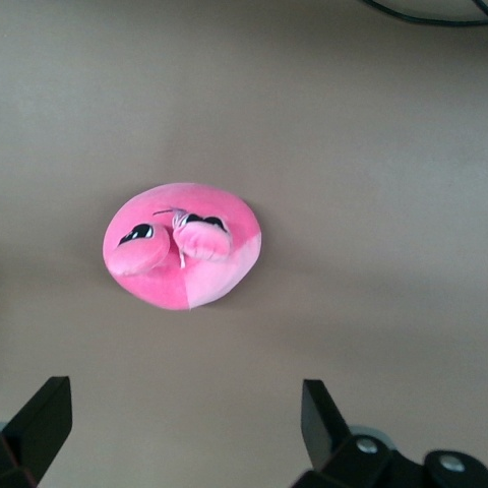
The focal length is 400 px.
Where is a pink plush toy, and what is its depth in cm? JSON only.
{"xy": [181, 243], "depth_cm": 36.0}
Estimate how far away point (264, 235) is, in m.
0.541
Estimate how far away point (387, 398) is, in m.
0.579
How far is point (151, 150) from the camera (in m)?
0.524
